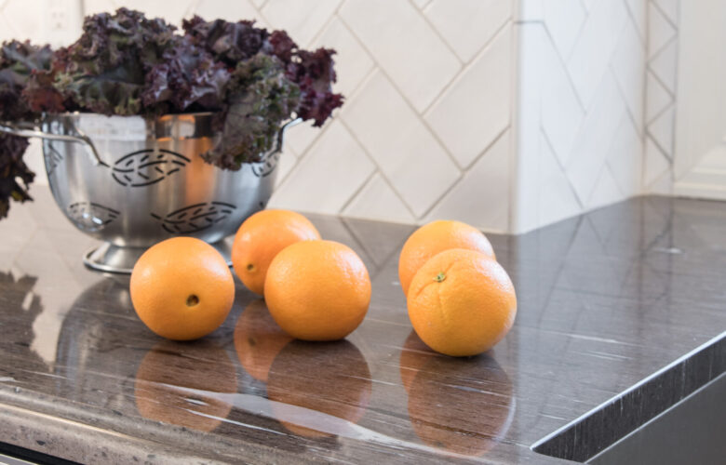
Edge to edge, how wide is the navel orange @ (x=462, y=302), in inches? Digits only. 3.1
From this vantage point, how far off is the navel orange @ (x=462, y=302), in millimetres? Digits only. 928
